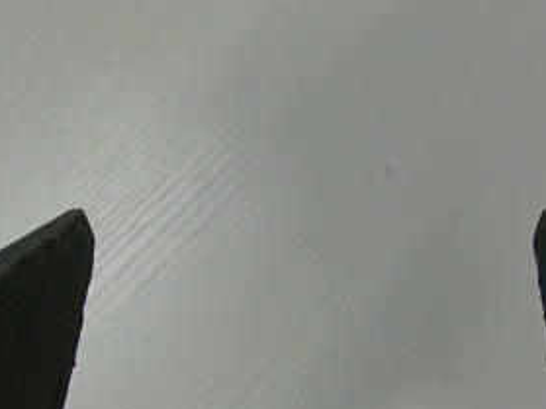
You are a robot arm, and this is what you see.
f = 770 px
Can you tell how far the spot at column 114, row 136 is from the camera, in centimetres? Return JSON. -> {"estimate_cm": 32.1}
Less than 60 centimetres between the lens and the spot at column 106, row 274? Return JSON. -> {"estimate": true}
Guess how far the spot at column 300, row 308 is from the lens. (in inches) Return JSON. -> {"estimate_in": 12.0}
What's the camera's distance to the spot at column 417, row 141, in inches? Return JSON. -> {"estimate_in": 12.2}
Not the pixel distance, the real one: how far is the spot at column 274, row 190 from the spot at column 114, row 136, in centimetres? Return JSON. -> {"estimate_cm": 7.1}
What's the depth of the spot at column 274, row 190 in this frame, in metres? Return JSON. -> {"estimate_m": 0.312}
